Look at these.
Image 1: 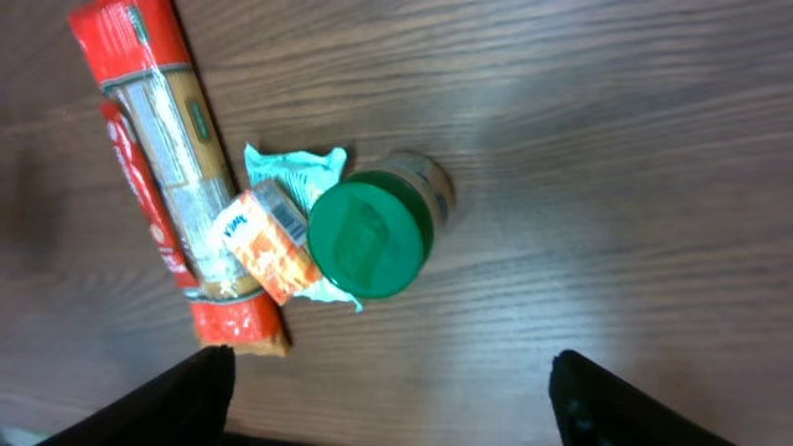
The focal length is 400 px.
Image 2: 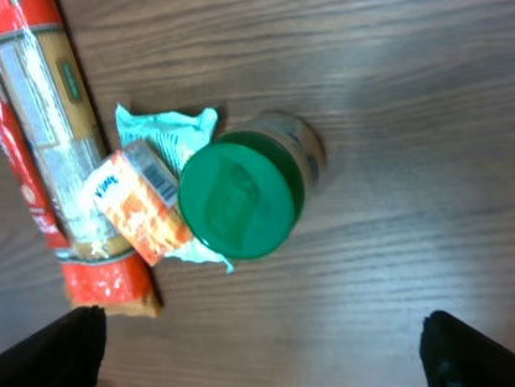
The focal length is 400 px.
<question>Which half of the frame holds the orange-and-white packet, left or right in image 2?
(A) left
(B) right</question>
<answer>(A)</answer>
